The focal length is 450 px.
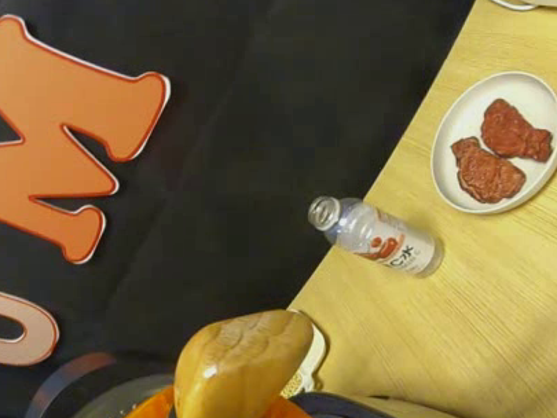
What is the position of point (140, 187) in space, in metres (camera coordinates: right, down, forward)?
(-0.218, -0.038, 0.672)

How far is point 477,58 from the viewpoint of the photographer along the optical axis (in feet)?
2.047

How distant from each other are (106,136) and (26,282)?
1.157 ft

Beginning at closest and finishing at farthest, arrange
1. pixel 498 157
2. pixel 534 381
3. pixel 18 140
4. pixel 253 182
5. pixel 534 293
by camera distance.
1. pixel 534 381
2. pixel 534 293
3. pixel 498 157
4. pixel 18 140
5. pixel 253 182

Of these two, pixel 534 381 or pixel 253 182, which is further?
pixel 253 182

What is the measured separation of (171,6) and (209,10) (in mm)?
58

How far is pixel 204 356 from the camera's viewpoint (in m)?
0.101

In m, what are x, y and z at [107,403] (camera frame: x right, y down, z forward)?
(-0.127, 0.176, 0.293)

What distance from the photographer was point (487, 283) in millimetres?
479

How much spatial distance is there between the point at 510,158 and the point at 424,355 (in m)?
0.300

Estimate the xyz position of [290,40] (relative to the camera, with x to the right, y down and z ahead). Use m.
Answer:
(0.027, -0.294, 0.634)

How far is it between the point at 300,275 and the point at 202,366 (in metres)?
0.745

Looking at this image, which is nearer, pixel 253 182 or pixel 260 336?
pixel 260 336

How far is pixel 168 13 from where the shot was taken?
0.567 m

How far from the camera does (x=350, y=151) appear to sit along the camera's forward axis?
743mm

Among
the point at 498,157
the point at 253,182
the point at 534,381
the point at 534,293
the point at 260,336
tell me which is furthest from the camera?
the point at 253,182

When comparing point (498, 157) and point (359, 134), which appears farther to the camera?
point (359, 134)

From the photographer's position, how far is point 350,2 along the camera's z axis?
62.9 cm

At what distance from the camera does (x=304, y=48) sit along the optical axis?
0.646 meters

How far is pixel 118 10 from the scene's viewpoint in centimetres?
54.4

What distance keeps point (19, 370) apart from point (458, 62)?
3.785 ft

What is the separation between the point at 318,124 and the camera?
27.81 inches

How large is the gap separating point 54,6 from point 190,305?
642 mm
